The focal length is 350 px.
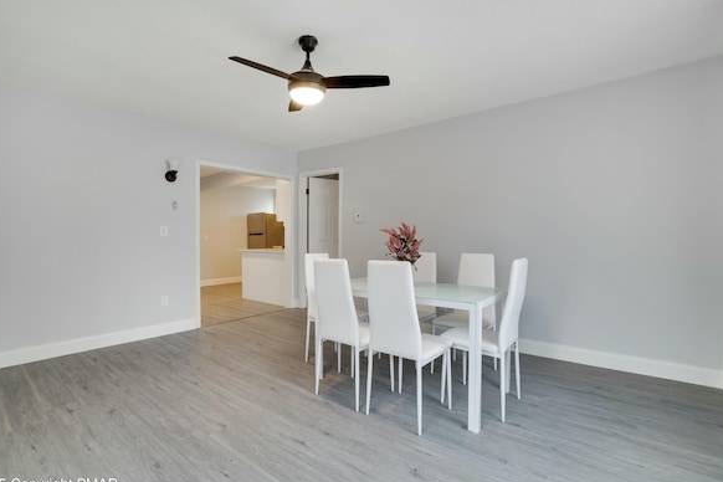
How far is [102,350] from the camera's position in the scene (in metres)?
3.43

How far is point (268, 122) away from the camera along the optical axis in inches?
159

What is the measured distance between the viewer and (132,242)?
12.3 feet

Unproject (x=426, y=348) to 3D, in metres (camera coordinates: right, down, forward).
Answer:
(0.41, 0.68, 2.22)

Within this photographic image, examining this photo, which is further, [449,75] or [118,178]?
[118,178]

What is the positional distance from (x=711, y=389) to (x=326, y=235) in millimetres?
4589

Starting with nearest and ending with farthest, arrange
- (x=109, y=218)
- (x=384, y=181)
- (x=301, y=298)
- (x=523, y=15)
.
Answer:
1. (x=523, y=15)
2. (x=109, y=218)
3. (x=384, y=181)
4. (x=301, y=298)

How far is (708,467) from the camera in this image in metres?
1.73

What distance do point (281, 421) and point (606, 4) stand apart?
3.11m

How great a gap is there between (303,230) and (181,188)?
1.86 meters

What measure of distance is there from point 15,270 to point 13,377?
2.98 feet

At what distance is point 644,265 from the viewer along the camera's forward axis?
2882mm

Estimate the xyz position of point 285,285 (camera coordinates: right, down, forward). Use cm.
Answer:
(-124, 72, 565)

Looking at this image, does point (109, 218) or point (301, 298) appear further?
point (301, 298)

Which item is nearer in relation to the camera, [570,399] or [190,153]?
[570,399]

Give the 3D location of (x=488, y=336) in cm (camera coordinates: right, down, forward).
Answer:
(90, 67, 247)

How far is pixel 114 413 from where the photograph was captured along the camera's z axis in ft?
7.30

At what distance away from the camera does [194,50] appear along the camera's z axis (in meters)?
2.47

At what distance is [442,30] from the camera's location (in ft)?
7.39

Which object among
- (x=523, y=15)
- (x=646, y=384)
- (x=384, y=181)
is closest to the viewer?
(x=523, y=15)

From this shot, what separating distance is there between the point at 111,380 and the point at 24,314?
1.18 m

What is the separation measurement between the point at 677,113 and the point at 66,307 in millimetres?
5555

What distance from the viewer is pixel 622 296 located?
2972 millimetres
